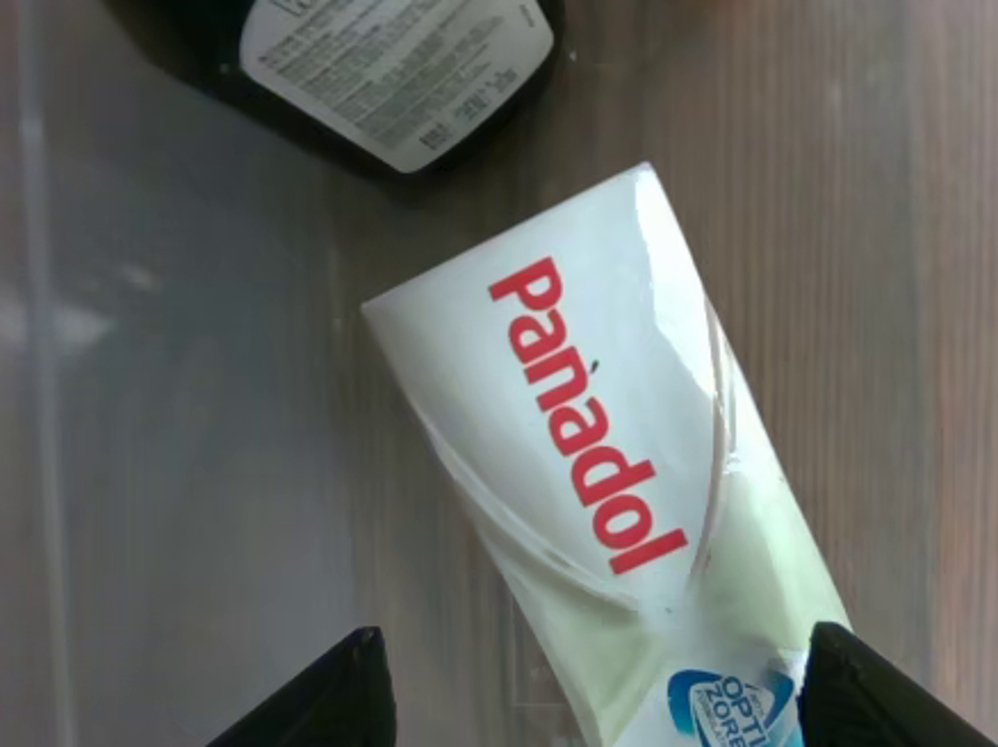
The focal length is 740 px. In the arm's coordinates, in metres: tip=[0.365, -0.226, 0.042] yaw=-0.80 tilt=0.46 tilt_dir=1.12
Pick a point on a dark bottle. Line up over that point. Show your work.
Dark bottle: at (386, 74)
Where the gripper would land: (609, 636)
Offset right in the image ≈ -0.032 m
Offset up in the image ≈ 0.079 m
Image right, in the arm's axes = (cos(yaw), sin(yaw)) = (cos(-0.80), sin(-0.80)) = (0.697, -0.717)
Image up, in the arm's axes = (-sin(yaw), cos(yaw)) = (0.717, 0.697)
Move = offset right × image right + offset up × image up = -0.032 × (0.697, -0.717) + 0.079 × (0.717, 0.697) = (0.034, 0.078) m
Target = tip + move = (0.365, -0.226) + (0.034, 0.078) = (0.399, -0.148) m
Length of the move = √(0.034² + 0.078²) = 0.085 m
Lined up already (within 0.02 m)? 0.085 ≥ 0.02, so no
